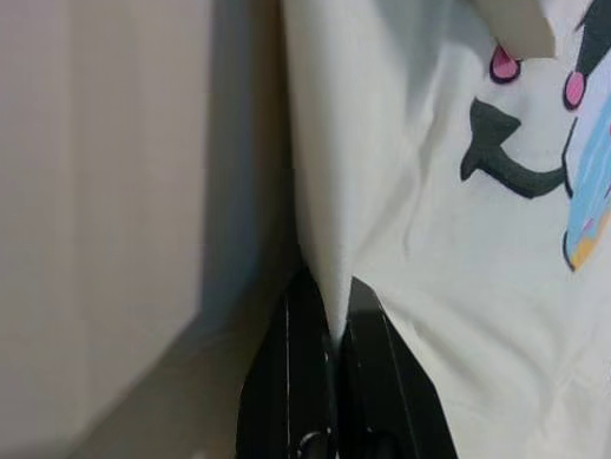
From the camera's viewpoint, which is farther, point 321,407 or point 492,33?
point 492,33

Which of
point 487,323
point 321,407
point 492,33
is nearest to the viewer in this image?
point 321,407

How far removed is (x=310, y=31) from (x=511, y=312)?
11.6 centimetres

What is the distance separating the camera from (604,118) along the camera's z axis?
0.16 meters

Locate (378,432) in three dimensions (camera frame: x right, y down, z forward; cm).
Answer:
(1.0, 2.7, 6.6)

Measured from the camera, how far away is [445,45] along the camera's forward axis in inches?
4.24

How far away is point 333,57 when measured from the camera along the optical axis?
7.7cm

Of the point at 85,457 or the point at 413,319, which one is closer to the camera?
the point at 85,457

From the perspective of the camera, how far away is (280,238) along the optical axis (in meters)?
0.09

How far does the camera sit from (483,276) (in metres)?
0.14

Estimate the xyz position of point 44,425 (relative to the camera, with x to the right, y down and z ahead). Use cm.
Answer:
(-3.9, 2.9, 7.1)

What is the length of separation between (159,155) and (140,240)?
13 mm

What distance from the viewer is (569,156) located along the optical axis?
155 mm

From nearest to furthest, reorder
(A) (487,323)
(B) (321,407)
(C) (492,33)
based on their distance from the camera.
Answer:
1. (B) (321,407)
2. (C) (492,33)
3. (A) (487,323)

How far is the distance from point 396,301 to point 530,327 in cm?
7.3

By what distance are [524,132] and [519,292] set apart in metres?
0.05

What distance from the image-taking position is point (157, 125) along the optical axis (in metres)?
0.07

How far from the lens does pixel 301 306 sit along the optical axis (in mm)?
80

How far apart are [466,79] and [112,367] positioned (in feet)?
0.32

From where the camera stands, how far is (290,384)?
70mm

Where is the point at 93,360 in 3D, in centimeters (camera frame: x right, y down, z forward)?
(-3.3, 2.0, 7.4)

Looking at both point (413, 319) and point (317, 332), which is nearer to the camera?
point (317, 332)
